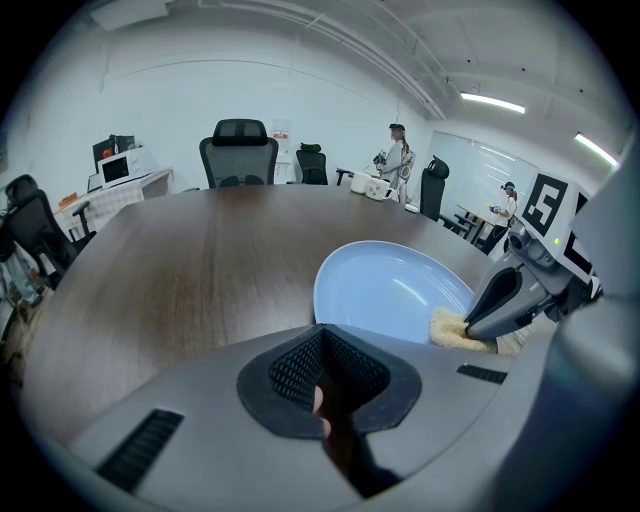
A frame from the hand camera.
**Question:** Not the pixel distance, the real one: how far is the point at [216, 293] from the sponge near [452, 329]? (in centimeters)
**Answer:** roughly 28.0 cm

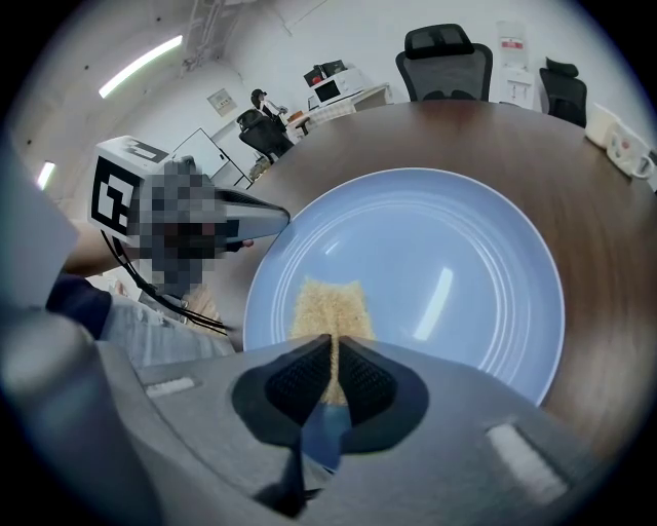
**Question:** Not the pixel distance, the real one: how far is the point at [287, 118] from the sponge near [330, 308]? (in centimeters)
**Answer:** roughly 390.2 cm

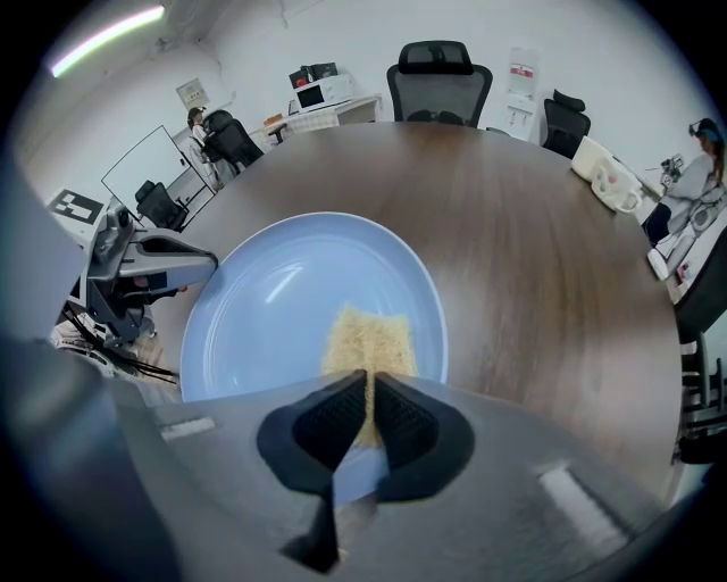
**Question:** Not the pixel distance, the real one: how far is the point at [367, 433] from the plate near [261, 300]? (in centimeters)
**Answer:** roughly 16.2 cm

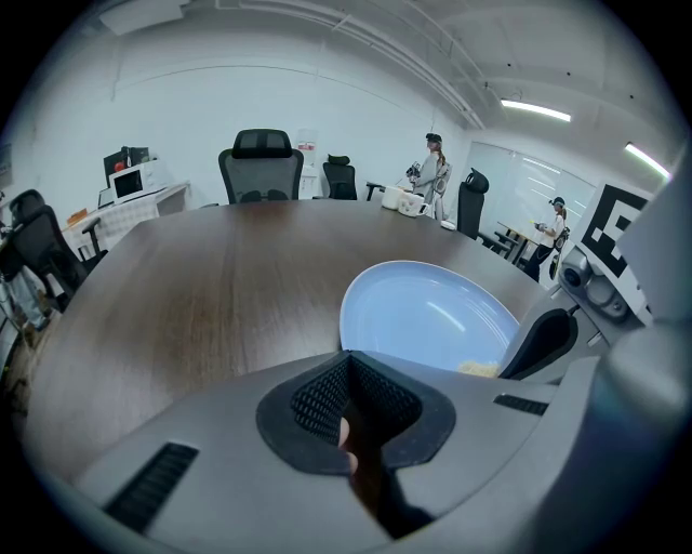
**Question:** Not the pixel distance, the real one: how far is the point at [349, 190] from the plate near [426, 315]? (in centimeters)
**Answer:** roughly 260.5 cm

